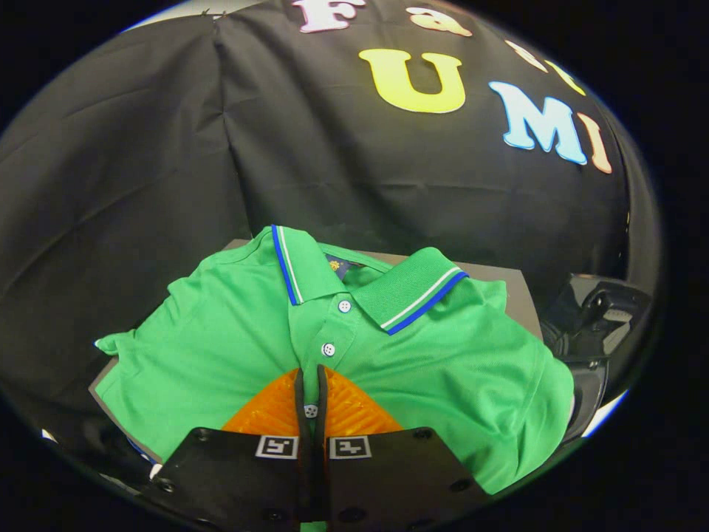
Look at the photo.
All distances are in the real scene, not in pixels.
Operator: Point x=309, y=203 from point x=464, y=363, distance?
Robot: approx. 753 mm
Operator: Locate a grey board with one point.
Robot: x=513, y=295
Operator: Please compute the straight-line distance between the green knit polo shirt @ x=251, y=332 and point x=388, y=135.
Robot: approx. 725 mm
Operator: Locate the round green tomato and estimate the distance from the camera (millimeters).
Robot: The camera can't see the round green tomato from here.
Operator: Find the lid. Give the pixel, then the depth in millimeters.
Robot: I'd need a view that shows the lid, and this one doesn't.
